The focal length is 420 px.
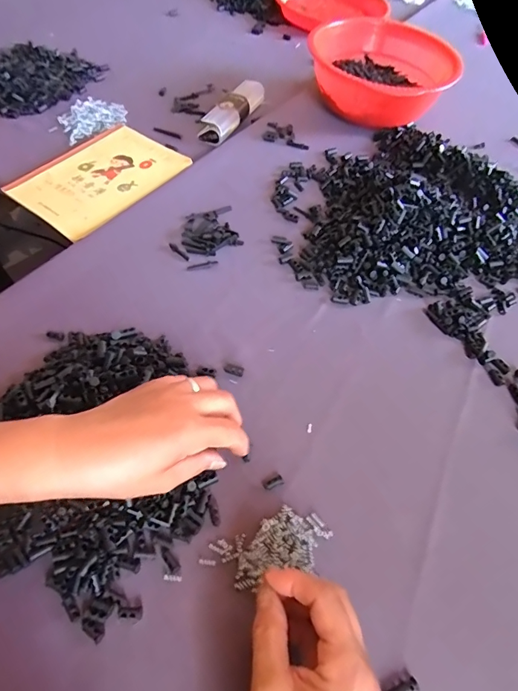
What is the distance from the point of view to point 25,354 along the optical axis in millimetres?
408

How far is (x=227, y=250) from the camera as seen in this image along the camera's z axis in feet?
1.67

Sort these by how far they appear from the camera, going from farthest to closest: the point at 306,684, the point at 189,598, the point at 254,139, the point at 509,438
the point at 254,139 → the point at 509,438 → the point at 189,598 → the point at 306,684

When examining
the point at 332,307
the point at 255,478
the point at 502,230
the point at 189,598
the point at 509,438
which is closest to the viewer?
the point at 189,598

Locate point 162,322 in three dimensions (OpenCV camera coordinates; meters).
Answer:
(-0.103, -0.024, 0.446)

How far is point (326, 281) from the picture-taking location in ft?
1.62

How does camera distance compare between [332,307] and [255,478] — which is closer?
[255,478]

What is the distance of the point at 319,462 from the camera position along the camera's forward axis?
0.38 meters

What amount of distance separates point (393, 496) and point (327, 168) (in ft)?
1.55

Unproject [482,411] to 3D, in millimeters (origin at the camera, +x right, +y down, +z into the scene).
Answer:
(225, 67, 421)

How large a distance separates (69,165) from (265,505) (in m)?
0.52

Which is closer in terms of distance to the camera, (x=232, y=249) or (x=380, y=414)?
(x=380, y=414)

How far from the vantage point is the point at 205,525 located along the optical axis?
33.7cm

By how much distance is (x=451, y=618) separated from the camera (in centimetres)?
33.0

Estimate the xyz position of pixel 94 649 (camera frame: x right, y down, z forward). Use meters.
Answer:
(-0.114, 0.210, 0.289)

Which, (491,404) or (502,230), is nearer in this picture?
(491,404)

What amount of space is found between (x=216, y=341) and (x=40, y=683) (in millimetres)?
297

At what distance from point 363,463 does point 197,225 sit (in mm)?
347

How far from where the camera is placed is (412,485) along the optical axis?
369 millimetres

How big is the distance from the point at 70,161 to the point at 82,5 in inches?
31.17

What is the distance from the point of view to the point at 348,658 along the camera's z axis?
23.0cm

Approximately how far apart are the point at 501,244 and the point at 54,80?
0.76m

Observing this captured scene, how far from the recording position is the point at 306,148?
65.2cm
